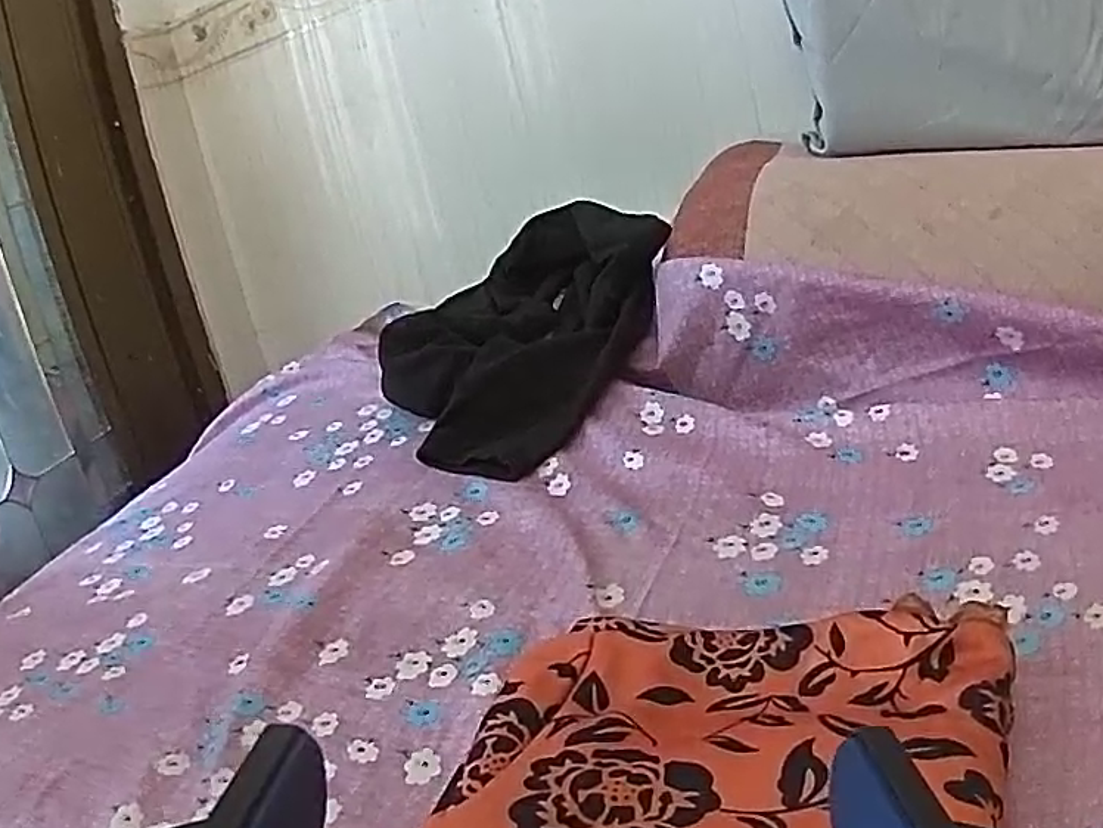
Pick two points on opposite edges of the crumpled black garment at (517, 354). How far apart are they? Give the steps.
Actual span ≈ 29.2 cm
Edges: (426, 422), (663, 249)
Apparent span = sqrt((663 - 426)^2 + (422 - 249)^2) = 293 px
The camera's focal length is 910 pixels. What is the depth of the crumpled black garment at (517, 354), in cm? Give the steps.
Depth = focal length * actual span / apparent span = 910 * 29.2 / 293 = 90.7 cm
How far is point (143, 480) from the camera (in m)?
1.304
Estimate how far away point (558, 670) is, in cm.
43.3
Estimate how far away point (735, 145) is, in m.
0.986
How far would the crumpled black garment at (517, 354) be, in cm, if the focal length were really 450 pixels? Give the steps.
Depth = focal length * actual span / apparent span = 450 * 29.2 / 293 = 44.8 cm
